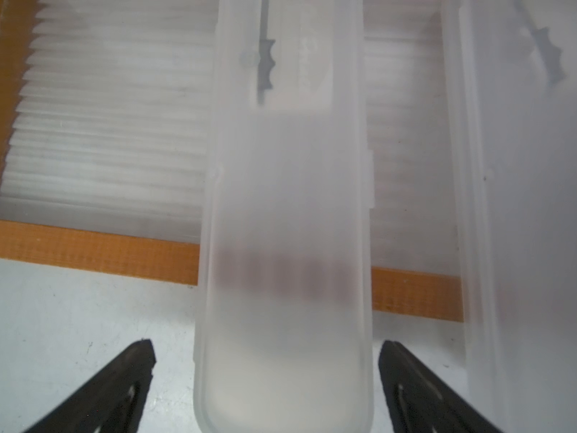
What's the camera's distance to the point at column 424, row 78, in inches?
5.9
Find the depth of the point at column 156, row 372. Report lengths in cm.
13.4
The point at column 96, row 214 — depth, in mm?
142
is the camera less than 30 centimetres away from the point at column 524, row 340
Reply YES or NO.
YES
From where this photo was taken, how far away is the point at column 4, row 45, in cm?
14.9
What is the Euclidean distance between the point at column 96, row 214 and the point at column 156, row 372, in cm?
9.6
